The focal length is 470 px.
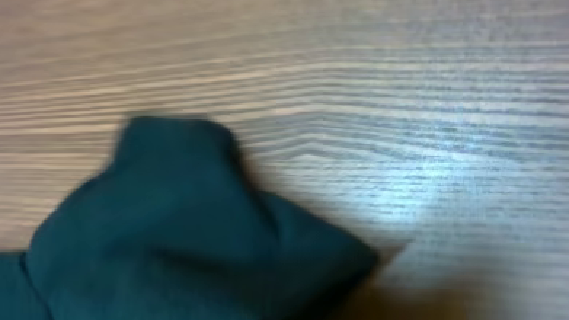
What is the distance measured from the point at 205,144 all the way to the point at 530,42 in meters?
0.146

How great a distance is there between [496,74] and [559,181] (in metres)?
0.049

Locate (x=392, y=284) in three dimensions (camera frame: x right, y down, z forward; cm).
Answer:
(4.5, 5.3, 19.8)

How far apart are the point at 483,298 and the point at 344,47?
124mm

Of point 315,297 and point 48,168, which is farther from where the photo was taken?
point 48,168

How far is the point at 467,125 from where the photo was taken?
0.198 metres

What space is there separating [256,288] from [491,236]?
0.320 feet

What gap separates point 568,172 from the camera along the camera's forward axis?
0.601 ft

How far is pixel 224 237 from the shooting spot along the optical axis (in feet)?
0.685

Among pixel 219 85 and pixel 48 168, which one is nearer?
pixel 219 85

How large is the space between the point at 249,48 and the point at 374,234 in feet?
0.361

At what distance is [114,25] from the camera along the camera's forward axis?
0.270 metres

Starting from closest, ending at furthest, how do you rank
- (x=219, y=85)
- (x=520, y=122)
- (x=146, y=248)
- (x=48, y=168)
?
(x=520, y=122)
(x=146, y=248)
(x=219, y=85)
(x=48, y=168)

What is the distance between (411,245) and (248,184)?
0.077m

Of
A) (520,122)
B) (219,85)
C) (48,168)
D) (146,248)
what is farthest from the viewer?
(48,168)

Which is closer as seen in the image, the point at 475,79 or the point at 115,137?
the point at 475,79

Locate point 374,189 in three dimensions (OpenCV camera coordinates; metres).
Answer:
(0.039, 0.013, 0.207)

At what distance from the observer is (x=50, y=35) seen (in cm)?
28.6

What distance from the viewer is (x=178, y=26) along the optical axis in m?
0.255

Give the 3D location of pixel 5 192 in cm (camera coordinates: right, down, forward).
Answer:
(-16.9, 2.0, 27.9)

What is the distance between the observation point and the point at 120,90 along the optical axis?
26.1cm

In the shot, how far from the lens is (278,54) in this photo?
0.762 ft

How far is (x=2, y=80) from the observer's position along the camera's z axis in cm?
29.4
